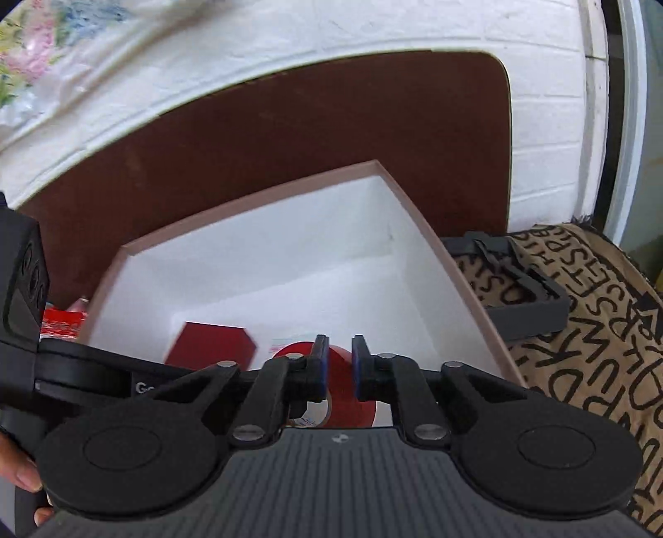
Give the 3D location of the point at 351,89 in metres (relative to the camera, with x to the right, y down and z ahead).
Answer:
(0.010, -0.166, 0.249)

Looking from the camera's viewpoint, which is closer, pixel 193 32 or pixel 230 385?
pixel 230 385

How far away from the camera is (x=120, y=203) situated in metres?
0.276

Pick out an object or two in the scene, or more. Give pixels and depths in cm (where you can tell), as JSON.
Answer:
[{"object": "red box", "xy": [207, 344], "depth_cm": 27.1}, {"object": "red packet", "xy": [62, 323]}, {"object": "lettered beige cloth", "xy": [601, 331], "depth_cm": 21.3}, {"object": "dark grey tray", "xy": [526, 302], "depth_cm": 23.6}, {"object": "dark brown table", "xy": [332, 124], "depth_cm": 26.8}, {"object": "tape", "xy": [348, 397]}]

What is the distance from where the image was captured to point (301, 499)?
0.131ft

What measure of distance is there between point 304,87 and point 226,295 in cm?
25.0

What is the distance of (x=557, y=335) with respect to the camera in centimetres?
22.8

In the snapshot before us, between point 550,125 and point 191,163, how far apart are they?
1.511 feet

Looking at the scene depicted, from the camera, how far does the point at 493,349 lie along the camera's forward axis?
0.418ft

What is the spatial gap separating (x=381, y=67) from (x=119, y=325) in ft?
1.165

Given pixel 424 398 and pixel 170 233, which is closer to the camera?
pixel 424 398

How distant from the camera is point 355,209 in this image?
12.27 inches

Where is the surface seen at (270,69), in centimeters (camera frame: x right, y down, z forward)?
(-7.0, -20.2, 25.7)

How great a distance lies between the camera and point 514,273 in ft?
0.932

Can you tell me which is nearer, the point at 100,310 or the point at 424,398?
the point at 424,398

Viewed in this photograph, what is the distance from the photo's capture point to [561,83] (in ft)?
0.949

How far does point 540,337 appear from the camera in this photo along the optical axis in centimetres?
23.1

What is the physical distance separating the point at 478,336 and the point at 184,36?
36.0 centimetres
